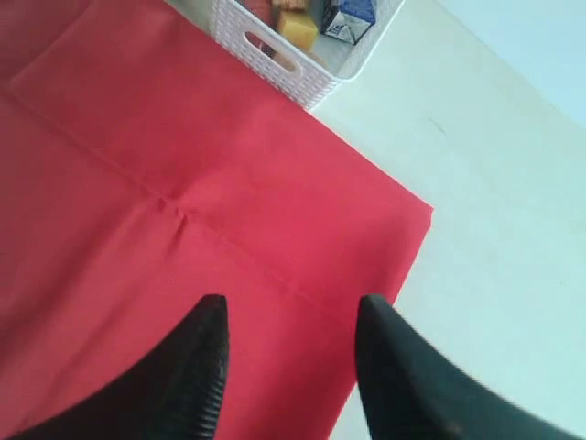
the fabric near column 166, row 181 lateral displacement from the fingertips (centimetres)	left by 10.8
forward gap from the gripper tips along the approach axis to the fabric near column 166, row 181 (centimetres)	27.9
